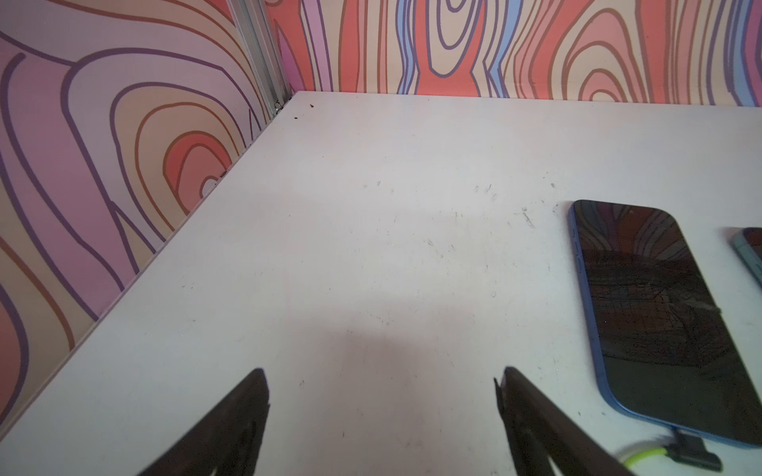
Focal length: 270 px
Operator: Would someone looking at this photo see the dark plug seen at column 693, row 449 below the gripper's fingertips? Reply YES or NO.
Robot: YES.
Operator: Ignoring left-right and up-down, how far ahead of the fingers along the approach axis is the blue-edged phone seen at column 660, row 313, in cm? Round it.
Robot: The gripper's remaining advance to be level with the blue-edged phone seen at column 660, row 313 is 6 centimeters.
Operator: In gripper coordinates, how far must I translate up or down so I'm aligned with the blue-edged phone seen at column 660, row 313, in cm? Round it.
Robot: In the tool frame, the vertical correction needed to align with the blue-edged phone seen at column 660, row 313 is 3 centimeters down.
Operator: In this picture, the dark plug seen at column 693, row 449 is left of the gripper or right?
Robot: For alignment with the dark plug seen at column 693, row 449, the direction of travel is right.
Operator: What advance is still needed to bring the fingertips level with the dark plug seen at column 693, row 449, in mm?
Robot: The approach depth from the fingertips to the dark plug seen at column 693, row 449 is about 7 millimeters.
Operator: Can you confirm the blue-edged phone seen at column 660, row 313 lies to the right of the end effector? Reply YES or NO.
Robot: YES.
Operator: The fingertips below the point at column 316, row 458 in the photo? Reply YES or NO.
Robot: NO.
